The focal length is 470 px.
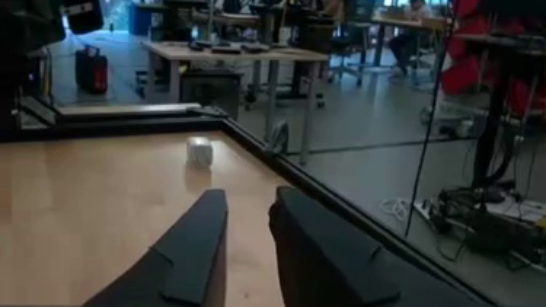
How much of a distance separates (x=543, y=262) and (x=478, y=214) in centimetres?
35.2

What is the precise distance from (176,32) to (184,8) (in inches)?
13.67

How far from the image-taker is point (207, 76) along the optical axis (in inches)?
139.71

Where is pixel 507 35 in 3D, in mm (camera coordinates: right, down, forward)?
(1036, -535, 2256)

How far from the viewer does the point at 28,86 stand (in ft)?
2.30

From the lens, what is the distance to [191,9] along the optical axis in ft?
15.80

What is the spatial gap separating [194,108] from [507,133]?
2.43 meters

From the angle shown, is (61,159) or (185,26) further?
(185,26)

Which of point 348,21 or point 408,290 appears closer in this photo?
point 408,290

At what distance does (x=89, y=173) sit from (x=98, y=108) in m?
0.25

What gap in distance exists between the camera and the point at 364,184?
3236mm

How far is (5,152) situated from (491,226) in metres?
2.51

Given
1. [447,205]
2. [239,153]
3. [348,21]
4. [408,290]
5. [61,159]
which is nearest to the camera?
[408,290]

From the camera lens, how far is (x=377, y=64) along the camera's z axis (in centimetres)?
573.2

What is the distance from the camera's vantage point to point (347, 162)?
3573mm

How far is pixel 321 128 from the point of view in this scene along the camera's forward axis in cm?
417.6

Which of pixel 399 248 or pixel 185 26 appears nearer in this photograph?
pixel 399 248

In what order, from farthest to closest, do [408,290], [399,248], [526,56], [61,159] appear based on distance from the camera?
[526,56] → [61,159] → [399,248] → [408,290]

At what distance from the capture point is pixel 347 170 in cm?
342.3

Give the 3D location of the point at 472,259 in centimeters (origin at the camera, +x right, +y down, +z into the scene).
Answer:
(96.4, 51.7, 252.7)

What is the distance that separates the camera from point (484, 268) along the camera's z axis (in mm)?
2463

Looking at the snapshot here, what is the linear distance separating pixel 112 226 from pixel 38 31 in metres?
0.23

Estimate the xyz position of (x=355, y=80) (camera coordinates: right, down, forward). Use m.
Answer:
(0.971, -0.889, 5.866)
